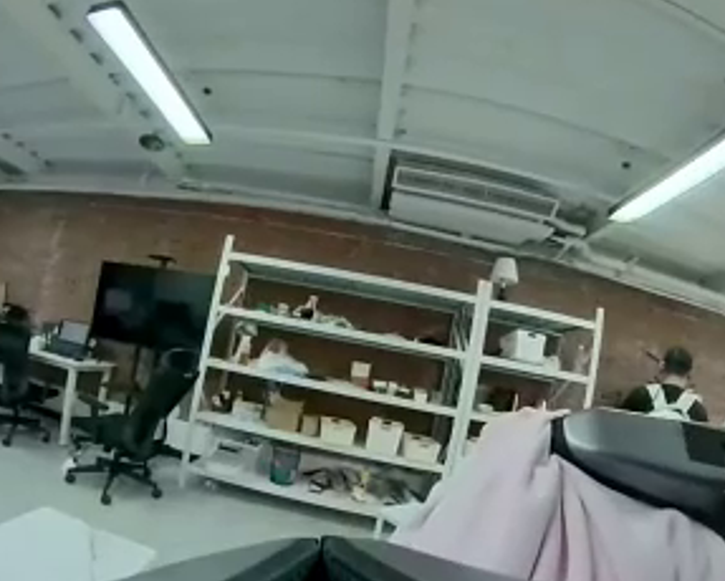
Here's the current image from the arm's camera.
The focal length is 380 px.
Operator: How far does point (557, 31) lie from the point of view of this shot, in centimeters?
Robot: 177.1 centimeters
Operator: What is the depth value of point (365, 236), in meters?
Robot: 3.859 meters
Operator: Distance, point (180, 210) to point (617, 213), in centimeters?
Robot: 400.8 centimeters
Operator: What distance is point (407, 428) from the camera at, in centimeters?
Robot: 337.9 centimeters
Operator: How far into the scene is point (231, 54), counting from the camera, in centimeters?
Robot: 228.6 centimeters
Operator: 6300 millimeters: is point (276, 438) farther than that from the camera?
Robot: no
